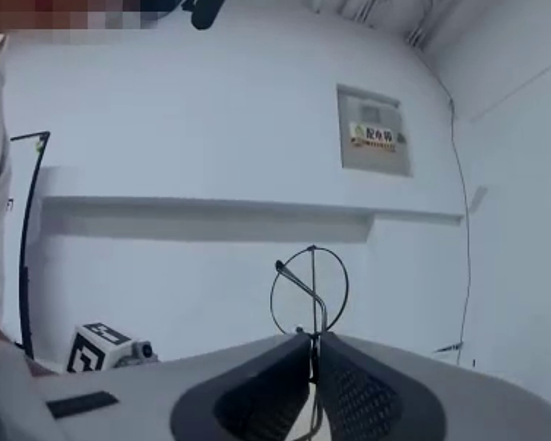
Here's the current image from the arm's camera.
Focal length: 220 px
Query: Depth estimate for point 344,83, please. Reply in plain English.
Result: Estimated at 46.3 inches.
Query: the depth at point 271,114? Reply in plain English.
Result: 42.0 inches or so.
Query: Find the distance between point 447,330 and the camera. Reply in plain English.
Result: I'd estimate 37.6 inches.
